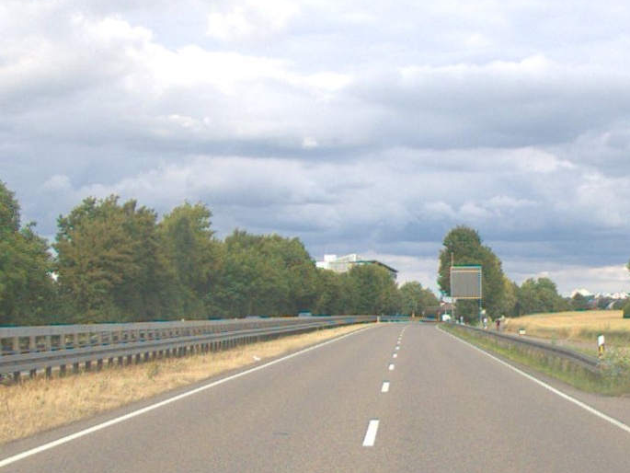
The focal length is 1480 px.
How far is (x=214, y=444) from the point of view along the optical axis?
1743 centimetres

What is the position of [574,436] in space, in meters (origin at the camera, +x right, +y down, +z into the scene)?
(3.33, 2.45, 18.82)

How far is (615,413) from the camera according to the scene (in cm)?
2327

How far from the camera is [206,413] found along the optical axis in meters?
22.8

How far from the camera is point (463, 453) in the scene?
16626 mm

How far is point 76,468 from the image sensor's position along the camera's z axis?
1473cm

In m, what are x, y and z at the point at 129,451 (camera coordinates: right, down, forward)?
(-2.04, 2.26, 16.61)

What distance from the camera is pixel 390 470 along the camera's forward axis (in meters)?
14.8

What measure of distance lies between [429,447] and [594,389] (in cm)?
1361

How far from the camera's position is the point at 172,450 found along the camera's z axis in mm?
16735

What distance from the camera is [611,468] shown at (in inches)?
586

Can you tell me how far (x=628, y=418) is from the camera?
865 inches

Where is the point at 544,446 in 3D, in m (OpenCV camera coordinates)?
(2.73, 2.38, 17.42)
